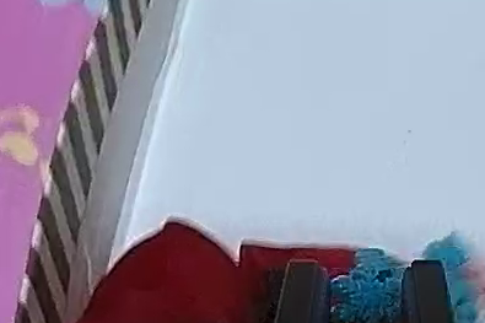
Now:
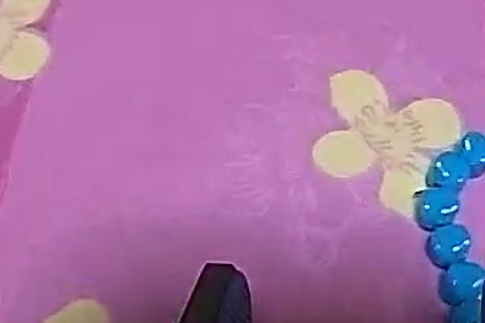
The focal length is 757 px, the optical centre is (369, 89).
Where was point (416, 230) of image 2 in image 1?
out of view
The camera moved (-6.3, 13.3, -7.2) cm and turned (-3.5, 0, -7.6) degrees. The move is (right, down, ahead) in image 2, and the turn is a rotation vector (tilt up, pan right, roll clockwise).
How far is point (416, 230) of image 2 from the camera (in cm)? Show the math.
Same point in image 1: out of view, so can't triangulate
Depth by eye ~ 17.0 cm
